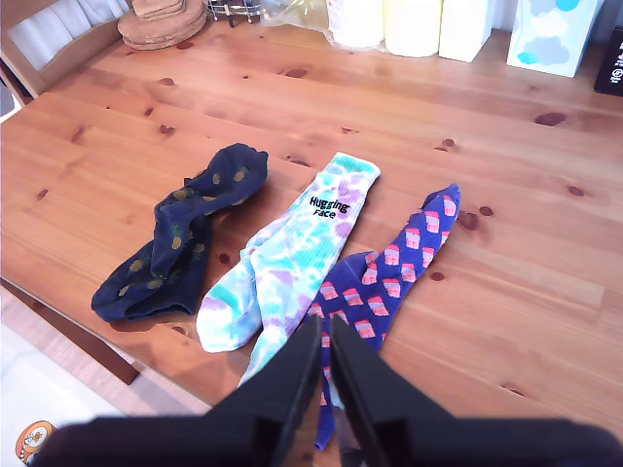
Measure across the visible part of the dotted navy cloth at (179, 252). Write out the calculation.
True size: about 25.7 cm
Opposite edges: (133, 319), (252, 148)
Size in the image = sqrt((252 - 133)^2 + (319 - 148)^2) = 208 px
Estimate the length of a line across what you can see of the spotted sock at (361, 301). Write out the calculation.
True size: about 8.3 cm
Opposite edges: (324, 280), (392, 319)
Size in the image = sqrt((392 - 324)^2 + (319 - 280)^2) = 78 px
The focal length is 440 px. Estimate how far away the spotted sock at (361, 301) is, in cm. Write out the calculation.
Distance = focal length * true size / size in the image = 440 * 8.3 / 78 = 46.8 cm
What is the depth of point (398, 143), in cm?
61.0
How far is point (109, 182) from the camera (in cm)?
64.9
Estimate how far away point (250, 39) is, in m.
0.866
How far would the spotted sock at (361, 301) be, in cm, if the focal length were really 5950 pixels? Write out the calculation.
Distance = focal length * true size / size in the image = 5950 * 8.3 / 78 = 633.1 cm
